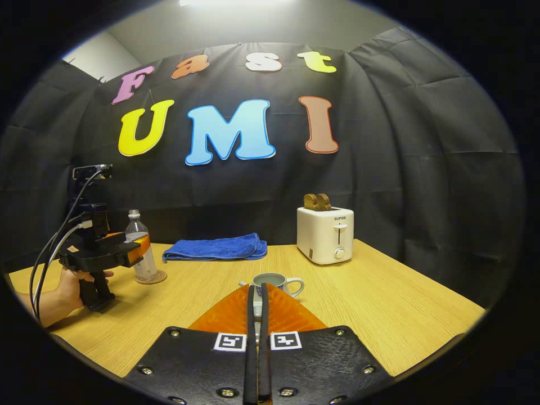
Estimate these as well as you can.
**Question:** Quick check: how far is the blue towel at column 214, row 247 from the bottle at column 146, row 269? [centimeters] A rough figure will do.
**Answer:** about 25 cm

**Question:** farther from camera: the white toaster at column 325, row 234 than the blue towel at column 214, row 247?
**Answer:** no

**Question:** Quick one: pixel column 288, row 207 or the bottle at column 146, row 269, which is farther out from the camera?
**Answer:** pixel column 288, row 207

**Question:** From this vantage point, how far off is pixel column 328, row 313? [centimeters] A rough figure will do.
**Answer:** about 25 cm

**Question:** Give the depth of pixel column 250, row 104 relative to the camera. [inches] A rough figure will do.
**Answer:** about 25 in

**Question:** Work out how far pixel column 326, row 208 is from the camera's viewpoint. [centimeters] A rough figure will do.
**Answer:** about 52 cm

